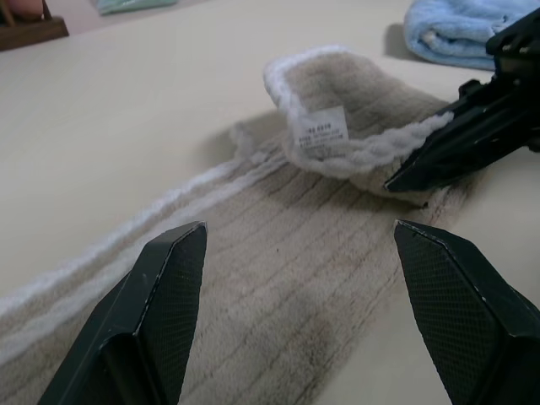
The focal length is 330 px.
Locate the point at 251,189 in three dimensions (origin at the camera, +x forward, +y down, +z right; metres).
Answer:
(0.190, -0.008, -0.011)

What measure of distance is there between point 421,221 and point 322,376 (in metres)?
0.096

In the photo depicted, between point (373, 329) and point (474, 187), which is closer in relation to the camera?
point (373, 329)

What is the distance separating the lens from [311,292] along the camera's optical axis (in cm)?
14.3

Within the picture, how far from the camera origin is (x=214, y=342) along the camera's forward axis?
0.124 m

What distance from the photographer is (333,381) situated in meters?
0.117

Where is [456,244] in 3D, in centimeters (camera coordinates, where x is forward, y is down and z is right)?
(7.5, 0.9, 4.3)

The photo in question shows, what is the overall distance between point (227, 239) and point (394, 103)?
12.4 centimetres

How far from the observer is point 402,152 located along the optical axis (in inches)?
5.87

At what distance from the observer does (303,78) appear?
18.2 cm

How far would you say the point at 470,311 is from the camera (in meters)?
0.065

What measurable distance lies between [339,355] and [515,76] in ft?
0.473

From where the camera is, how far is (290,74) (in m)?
0.179

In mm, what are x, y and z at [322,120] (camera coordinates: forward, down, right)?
(155, -39, 24)

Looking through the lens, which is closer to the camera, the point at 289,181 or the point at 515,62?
the point at 515,62

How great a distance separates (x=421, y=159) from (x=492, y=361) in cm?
10.3

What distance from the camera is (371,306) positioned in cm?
13.9

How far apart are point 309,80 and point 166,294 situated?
151 millimetres

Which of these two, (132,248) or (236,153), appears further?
(236,153)

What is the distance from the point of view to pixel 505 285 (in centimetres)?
6.4
